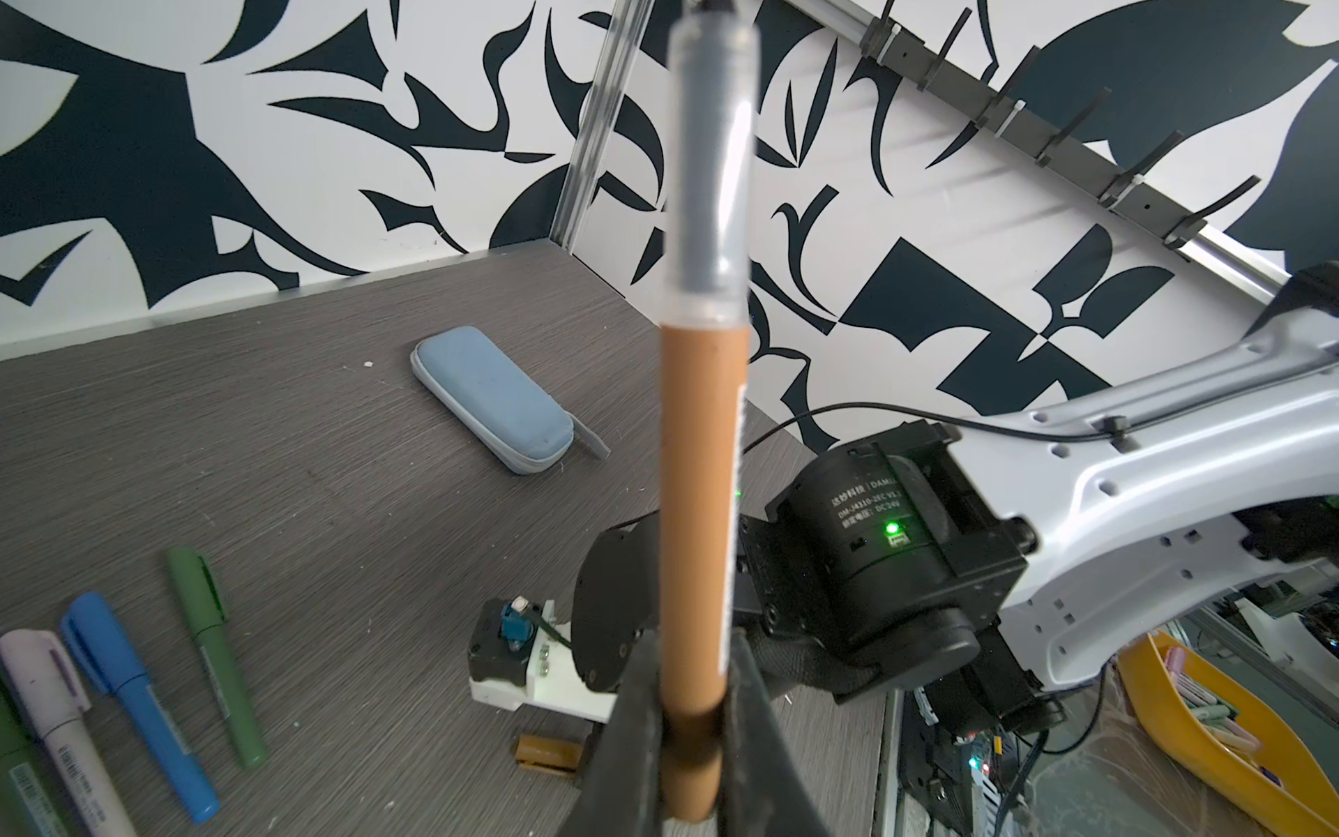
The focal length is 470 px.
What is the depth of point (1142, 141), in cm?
48.3
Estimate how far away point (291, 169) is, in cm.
44.5
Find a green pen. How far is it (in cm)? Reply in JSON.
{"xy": [197, 591], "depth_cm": 28.3}
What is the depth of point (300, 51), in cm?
40.1
